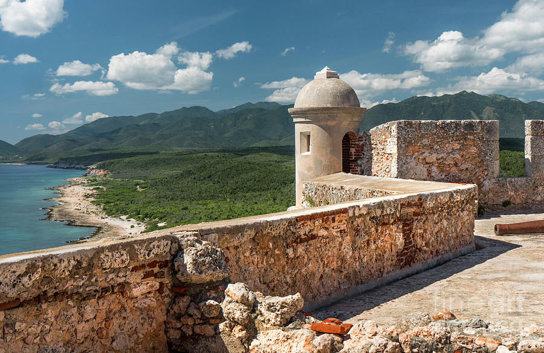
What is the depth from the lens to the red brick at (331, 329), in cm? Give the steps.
Edges: (310, 327), (349, 329)
Physical size across the line of sight ≈ 25.1 cm
Size in the image = √((349 - 310)² + (329 - 327)²) = 39 px
Focal length ≈ 460 px
Depth = focal length · physical size / size in the image = 460 · 25.1 / 39 = 296.1 cm
